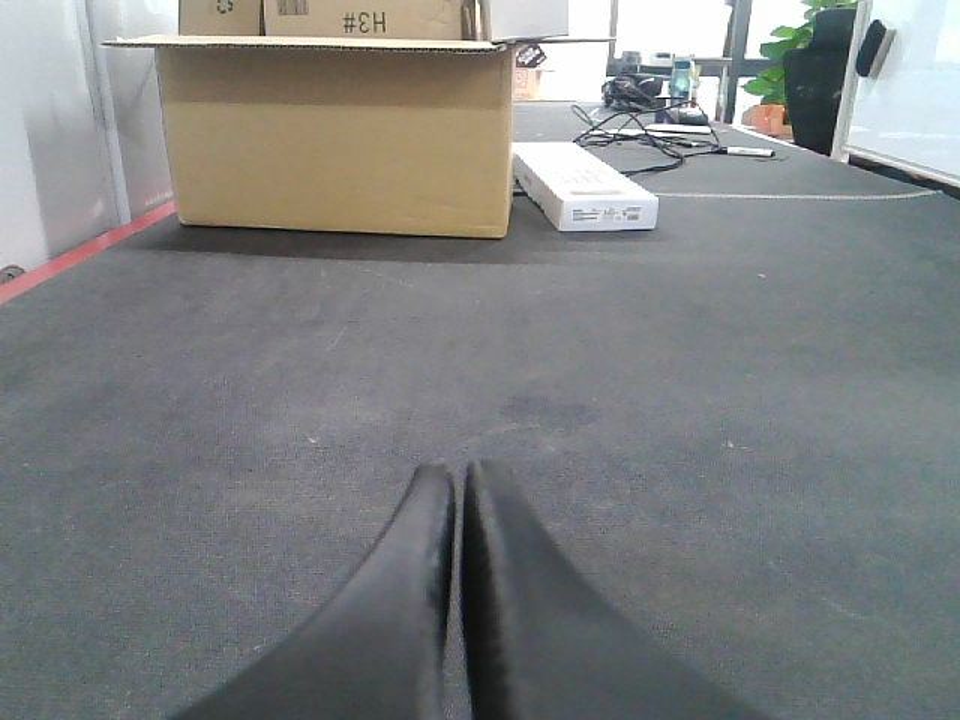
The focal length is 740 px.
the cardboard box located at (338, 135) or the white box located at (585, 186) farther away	the white box
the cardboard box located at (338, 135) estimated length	44.6 centimetres
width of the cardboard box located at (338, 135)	24.7 centimetres
